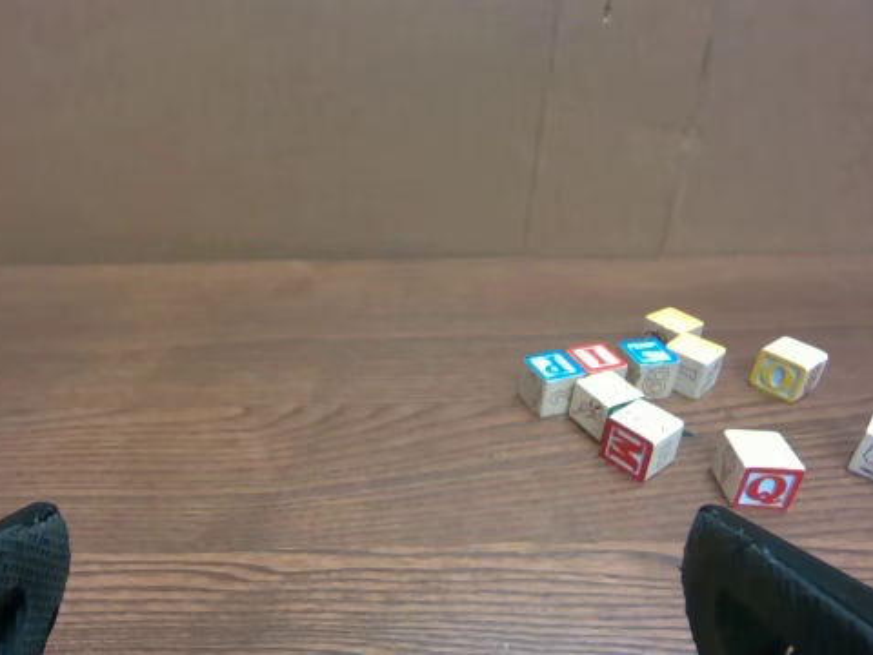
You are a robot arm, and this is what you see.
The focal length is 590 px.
Q1. how far left-right is the pale wooden block at (642, 433) relative to the hand
A: 154 millimeters to the left B: 154 millimeters to the right
A1. B

Q2. How far away along the pointing direction is the pale wooden block at (642, 433) from the gripper fingertips?
A: 302 millimeters B: 200 millimeters
A2. B

